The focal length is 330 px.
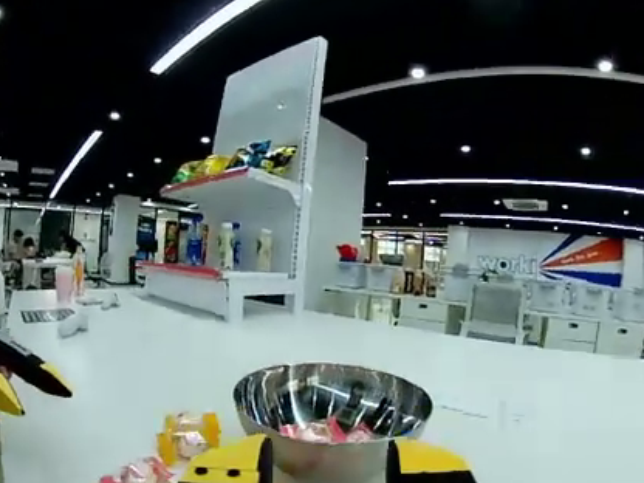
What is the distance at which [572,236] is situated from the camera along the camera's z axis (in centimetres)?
573.0

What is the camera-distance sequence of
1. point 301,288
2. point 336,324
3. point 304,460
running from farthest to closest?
point 301,288 > point 336,324 > point 304,460

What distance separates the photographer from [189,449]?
10.78 inches

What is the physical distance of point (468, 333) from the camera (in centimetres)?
214.8

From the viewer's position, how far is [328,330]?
3.392 ft

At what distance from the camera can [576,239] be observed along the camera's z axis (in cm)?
565.0

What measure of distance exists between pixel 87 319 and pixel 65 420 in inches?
21.74

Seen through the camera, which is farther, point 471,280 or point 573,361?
point 471,280

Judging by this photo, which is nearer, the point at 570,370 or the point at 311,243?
the point at 570,370

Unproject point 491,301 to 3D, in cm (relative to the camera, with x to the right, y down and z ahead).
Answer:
(119.7, 39.3, 206.0)

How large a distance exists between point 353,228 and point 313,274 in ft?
3.037

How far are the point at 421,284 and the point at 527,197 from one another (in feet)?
14.636

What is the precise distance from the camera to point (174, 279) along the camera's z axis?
1.280m

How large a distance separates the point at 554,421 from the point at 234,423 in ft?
1.600

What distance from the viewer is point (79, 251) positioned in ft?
4.054

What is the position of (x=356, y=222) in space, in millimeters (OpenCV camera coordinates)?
(406, -230, 3815)

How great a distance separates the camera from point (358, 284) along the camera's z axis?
292.2 centimetres

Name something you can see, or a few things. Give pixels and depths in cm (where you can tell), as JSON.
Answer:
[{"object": "white desk", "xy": [592, 452]}, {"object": "white shelf", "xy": [225, 188], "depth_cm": 128.2}, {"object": "round polished steel bowl", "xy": [333, 409], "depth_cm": 33.7}]
